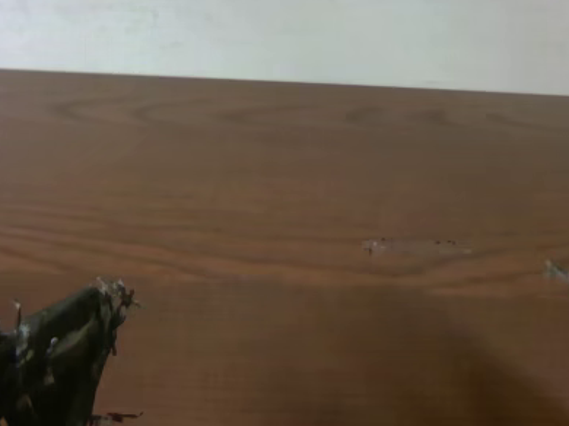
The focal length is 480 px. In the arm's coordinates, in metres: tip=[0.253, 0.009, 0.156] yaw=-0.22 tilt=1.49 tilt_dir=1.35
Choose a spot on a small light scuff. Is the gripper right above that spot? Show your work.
Small light scuff: pixel (410, 247)
Going straight down, the gripper lands: below the image
Offset right in the image ≈ 0.052 m
Offset up in the image ≈ 0.216 m
Image right, in the arm's axes = (cos(yaw), sin(yaw)) = (cos(-0.22), sin(-0.22)) = (0.976, -0.218)
Image up, in the arm's axes = (-sin(yaw), cos(yaw)) = (0.218, 0.976)
Move = offset right * image right + offset up * image up = 0.052 * (0.976, -0.218) + 0.216 * (0.218, 0.976) = (0.098, 0.199) m
New position = tip + move = (0.253, 0.009) + (0.098, 0.199) = (0.351, 0.208) m
Length of the move = sqrt(0.098^2 + 0.199^2) = 0.222 m
Lined up (within 0.02 m)? 0.222 >= 0.02, so no
